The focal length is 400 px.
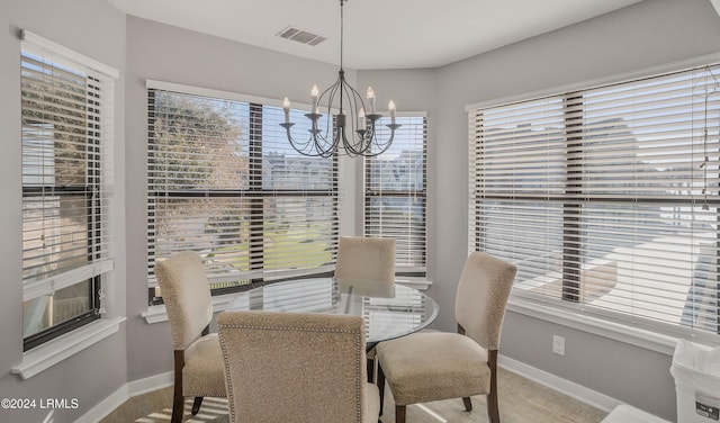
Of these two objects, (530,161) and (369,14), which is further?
(530,161)

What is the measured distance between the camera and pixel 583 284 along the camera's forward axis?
2.73 metres

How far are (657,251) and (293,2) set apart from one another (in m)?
2.65

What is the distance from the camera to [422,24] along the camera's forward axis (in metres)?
2.71

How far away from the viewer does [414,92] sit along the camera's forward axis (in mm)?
3670

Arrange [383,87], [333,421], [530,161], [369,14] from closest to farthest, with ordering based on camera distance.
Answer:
1. [333,421]
2. [369,14]
3. [530,161]
4. [383,87]

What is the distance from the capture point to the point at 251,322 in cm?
127

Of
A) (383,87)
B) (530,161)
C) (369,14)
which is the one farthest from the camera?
(383,87)

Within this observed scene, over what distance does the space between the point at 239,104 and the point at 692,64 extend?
292 centimetres

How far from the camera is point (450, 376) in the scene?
199 cm

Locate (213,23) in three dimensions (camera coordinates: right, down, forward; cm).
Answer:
(-101, -130, 274)

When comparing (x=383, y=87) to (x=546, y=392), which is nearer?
(x=546, y=392)

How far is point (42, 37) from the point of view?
1.97 metres

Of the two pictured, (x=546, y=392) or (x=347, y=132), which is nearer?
(x=546, y=392)

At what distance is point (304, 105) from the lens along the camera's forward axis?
3436mm

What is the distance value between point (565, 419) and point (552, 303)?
0.76 metres

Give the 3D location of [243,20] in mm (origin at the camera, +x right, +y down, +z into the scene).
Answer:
(-790, -1294, 2695)

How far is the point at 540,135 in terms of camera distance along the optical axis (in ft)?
9.70

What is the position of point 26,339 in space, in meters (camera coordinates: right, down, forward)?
(-1.70, 0.65, 2.03)

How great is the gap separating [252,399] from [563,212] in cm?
245

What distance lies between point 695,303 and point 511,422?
1.25 metres

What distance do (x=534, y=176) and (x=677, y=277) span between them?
3.55 ft

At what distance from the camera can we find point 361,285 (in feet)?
9.04
